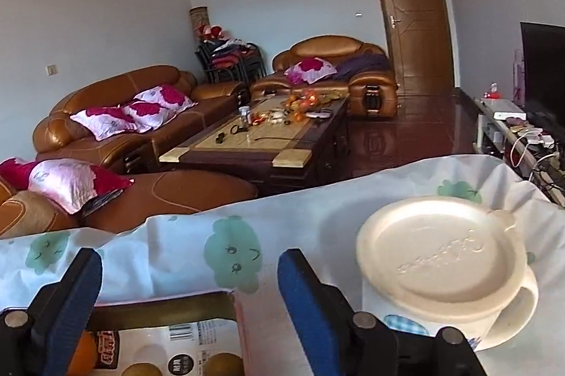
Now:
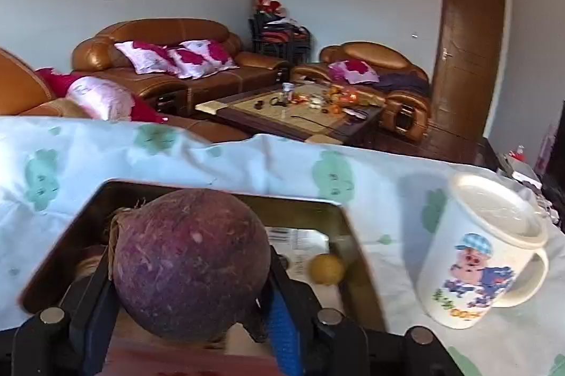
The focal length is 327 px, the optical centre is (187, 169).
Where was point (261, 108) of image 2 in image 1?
[223, 141]
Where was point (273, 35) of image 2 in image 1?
[223, 61]
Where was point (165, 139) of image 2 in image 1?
[56, 250]
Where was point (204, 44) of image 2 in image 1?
[157, 91]
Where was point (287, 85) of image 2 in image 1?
[243, 109]
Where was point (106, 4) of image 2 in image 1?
[52, 79]
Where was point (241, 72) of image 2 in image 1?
[201, 107]
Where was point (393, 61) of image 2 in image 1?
[345, 47]
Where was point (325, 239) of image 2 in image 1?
[235, 325]
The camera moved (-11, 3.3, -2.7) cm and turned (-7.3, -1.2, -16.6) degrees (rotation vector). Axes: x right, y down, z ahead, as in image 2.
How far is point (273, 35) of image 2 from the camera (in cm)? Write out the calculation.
Same point in image 1: (223, 61)
Lens distortion: too large to triangulate
Depth by eye ≈ 370.0 cm
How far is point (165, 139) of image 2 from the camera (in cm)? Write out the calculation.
Same point in image 1: (56, 250)
Lens distortion: too large to triangulate
Depth by eye ≈ 32.1 cm
